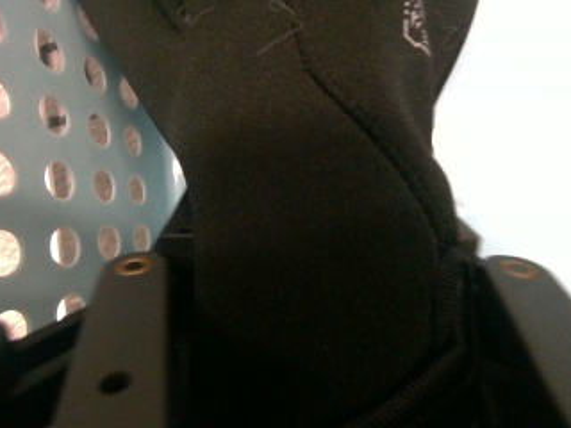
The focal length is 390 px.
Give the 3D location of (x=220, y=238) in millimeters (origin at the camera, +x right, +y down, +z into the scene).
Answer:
(-12, 4, 70)

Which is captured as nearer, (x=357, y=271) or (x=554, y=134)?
(x=357, y=271)

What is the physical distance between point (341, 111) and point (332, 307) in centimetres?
3.5

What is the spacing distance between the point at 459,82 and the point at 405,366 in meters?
0.095

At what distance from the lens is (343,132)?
69 mm

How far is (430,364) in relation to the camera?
6.7 centimetres

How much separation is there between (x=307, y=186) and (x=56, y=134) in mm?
62

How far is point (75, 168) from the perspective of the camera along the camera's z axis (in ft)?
0.305

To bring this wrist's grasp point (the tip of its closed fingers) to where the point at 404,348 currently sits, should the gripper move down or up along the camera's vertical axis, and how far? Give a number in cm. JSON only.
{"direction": "down", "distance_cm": 2.1}

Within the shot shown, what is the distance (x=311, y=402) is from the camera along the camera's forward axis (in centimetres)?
6.7

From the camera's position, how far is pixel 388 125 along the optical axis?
69 mm

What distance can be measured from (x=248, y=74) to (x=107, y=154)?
5.4 centimetres

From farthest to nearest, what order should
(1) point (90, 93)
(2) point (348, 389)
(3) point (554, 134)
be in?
(3) point (554, 134)
(1) point (90, 93)
(2) point (348, 389)

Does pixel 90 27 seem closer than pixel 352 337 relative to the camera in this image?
No

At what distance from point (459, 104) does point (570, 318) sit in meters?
0.082

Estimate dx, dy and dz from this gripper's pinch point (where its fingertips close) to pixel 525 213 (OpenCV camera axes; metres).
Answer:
(0.065, -0.002, 0.007)

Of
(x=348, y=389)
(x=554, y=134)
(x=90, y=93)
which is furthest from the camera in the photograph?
(x=554, y=134)

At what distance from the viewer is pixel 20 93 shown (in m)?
0.081

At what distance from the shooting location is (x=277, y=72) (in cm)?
7.1

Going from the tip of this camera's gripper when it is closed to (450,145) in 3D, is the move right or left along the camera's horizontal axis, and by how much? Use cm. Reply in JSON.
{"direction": "right", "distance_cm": 4.4}

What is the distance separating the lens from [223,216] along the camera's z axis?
0.070 m

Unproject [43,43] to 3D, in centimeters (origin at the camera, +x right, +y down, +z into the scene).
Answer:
(-5.6, -3.9, 8.8)

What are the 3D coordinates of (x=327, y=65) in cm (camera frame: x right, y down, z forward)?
(0.7, -2.7, 6.9)

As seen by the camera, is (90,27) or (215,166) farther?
(90,27)

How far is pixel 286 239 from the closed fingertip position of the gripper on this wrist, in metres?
0.044

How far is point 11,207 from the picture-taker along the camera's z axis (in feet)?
0.249
